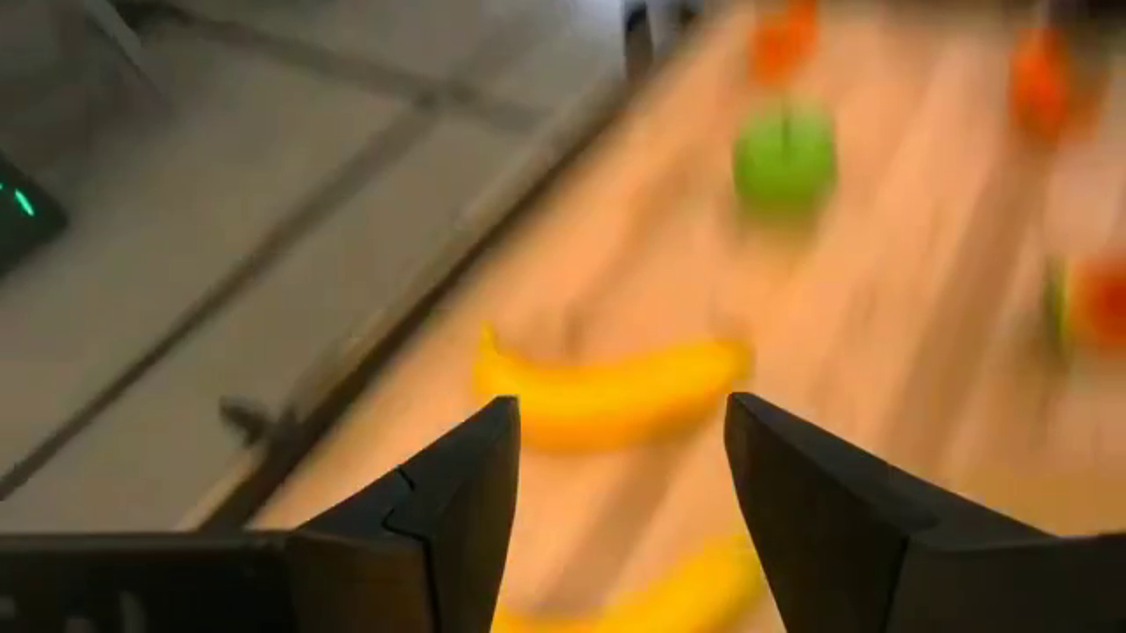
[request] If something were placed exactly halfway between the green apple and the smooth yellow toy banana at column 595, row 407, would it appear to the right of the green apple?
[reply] no
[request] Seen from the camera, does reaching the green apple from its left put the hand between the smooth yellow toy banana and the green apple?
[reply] yes
